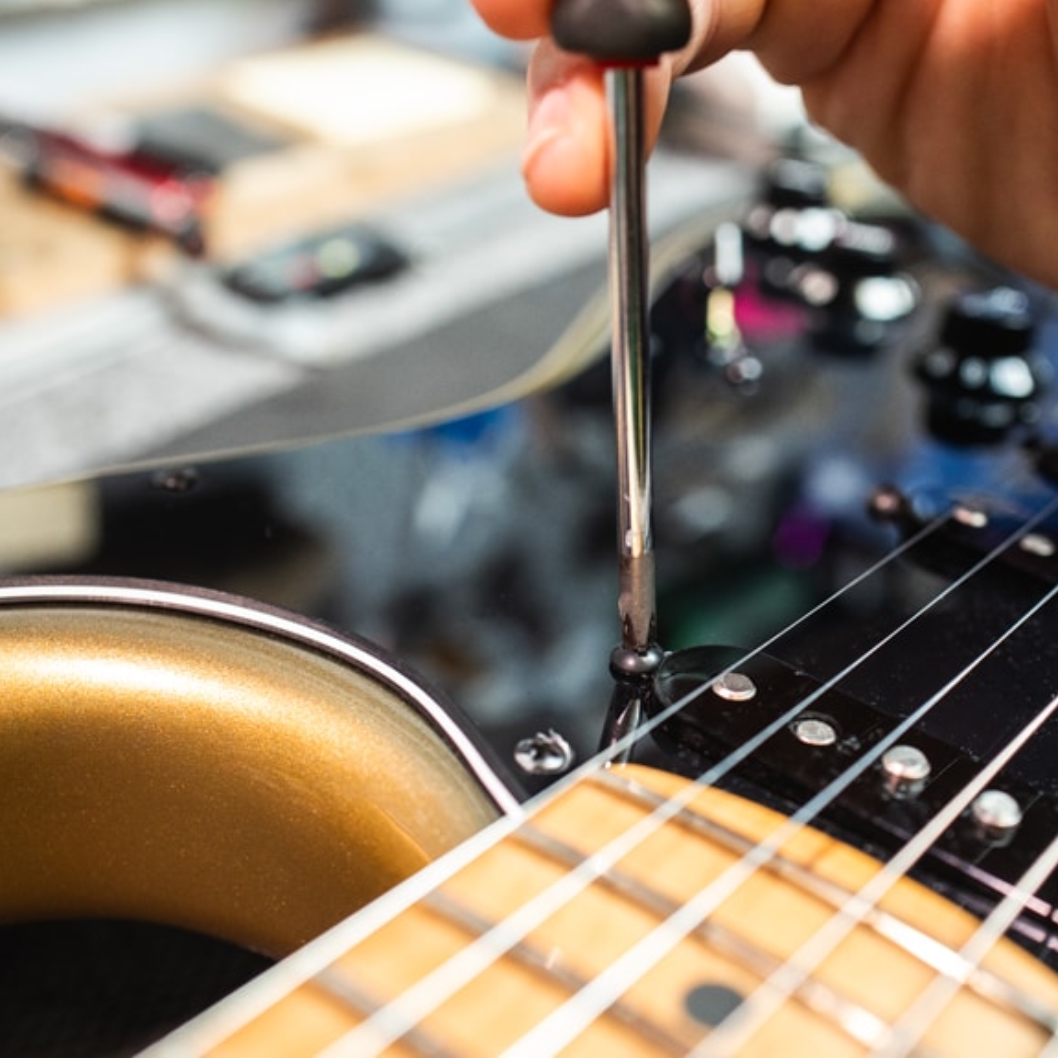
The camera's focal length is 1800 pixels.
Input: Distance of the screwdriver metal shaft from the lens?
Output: It's roughly 19.8 centimeters from the lens.
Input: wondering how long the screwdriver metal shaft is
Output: around 6.4 centimeters
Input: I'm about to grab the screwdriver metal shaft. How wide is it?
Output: About 0.4 centimeters, judging by the image.
